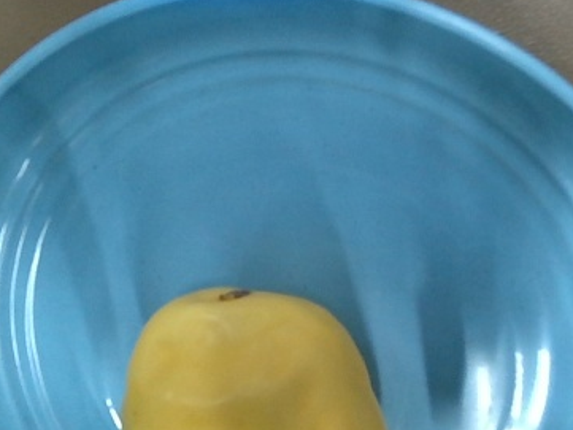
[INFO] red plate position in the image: not visible
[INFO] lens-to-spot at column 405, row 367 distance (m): 0.154
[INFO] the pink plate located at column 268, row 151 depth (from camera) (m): can't see any pink plate
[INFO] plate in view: true
